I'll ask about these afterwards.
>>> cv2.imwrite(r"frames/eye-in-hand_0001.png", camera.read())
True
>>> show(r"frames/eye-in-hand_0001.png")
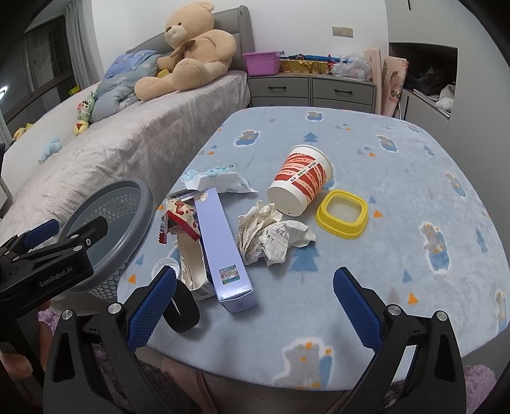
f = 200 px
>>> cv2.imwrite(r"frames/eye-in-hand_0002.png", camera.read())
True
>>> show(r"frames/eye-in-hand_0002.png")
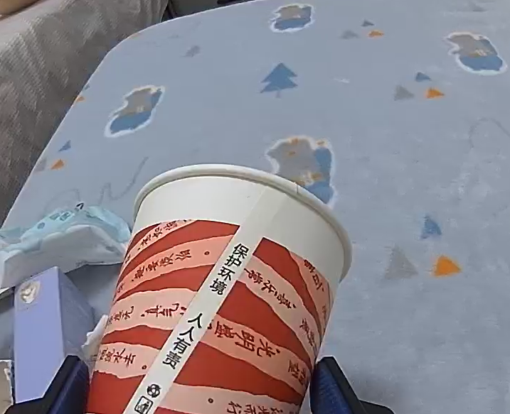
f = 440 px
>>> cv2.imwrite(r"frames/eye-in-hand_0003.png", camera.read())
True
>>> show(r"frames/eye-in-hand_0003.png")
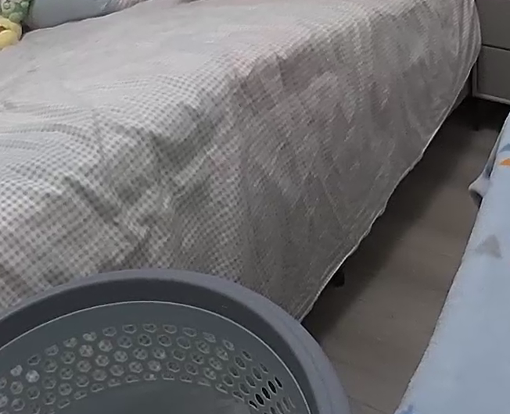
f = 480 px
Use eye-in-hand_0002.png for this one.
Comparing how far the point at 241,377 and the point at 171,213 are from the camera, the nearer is the point at 241,377.
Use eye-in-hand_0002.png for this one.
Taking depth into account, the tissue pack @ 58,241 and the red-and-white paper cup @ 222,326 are 18.5 cm apart.
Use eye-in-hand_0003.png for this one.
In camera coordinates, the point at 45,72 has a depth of 67.0 cm.
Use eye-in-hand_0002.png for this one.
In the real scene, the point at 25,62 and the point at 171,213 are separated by 79.8 cm, point to point.
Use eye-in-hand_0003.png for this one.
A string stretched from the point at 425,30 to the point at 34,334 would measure 88.8 cm.
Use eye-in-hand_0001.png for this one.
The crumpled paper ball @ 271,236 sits 19.7 cm from the camera.
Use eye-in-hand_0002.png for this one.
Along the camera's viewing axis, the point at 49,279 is 22.3 cm out.
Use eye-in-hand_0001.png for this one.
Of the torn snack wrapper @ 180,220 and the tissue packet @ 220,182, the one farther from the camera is the tissue packet.
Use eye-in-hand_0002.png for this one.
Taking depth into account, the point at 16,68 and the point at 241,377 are 81.7 cm apart.
